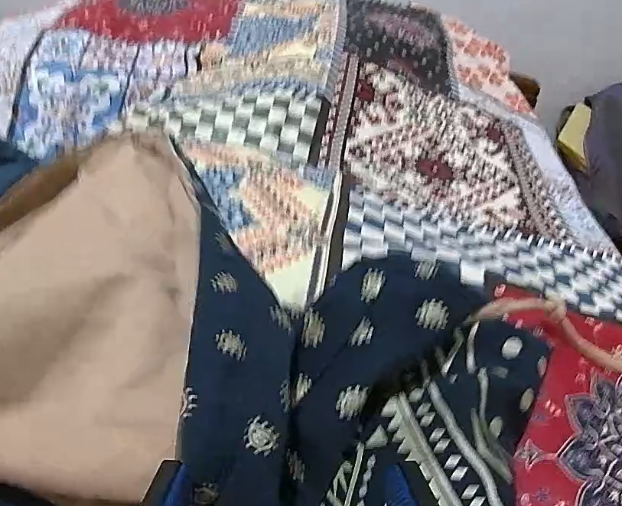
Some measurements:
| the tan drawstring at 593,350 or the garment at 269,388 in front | The garment |
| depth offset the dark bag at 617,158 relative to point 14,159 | 68 cm |
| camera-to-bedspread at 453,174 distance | 42 cm |
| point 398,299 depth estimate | 18 cm |
